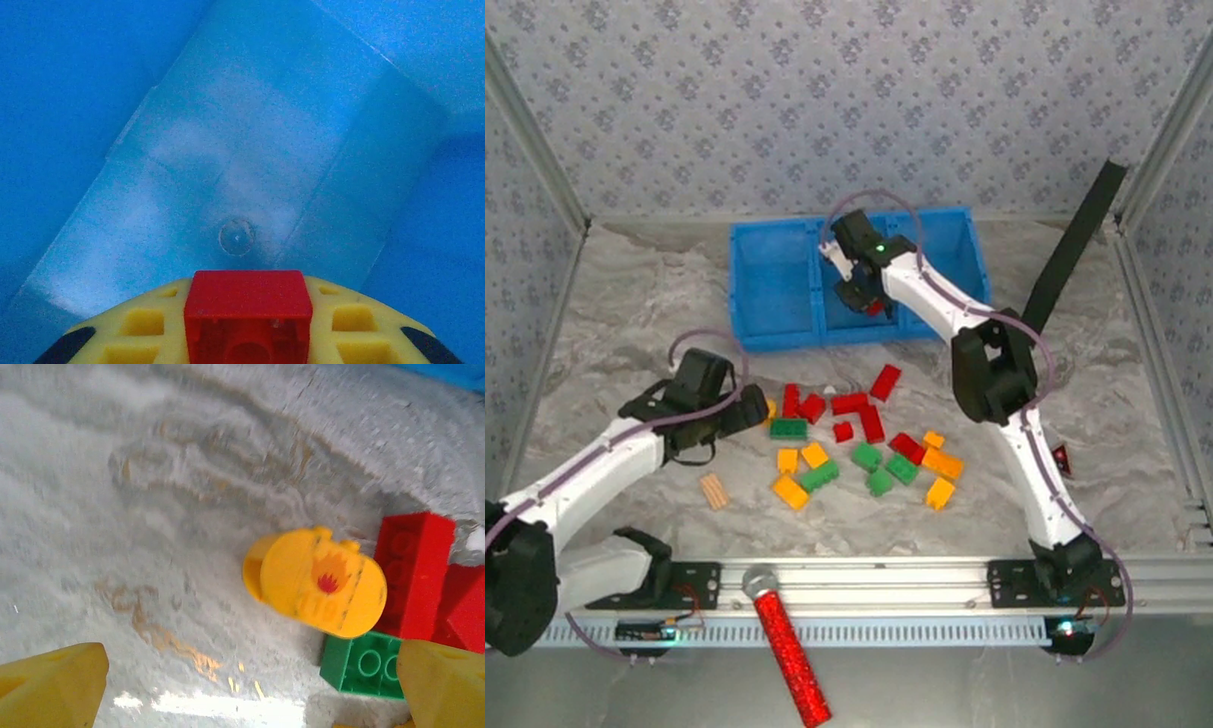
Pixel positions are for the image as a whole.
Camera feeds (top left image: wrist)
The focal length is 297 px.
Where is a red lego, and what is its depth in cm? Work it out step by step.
Pixel: (249, 311)
Opposite edges: (184, 317), (311, 317)
Span in pixels = 311 - 184 = 127 px
Physical span ~ 2.8 cm
Depth = focal length * physical span / span in pixels = 297 * 2.8 / 127 = 6.5 cm
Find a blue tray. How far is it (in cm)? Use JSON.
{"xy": [250, 168], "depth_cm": 12.9}
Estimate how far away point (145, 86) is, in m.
0.114
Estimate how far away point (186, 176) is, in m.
0.124
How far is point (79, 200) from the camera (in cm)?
11.6
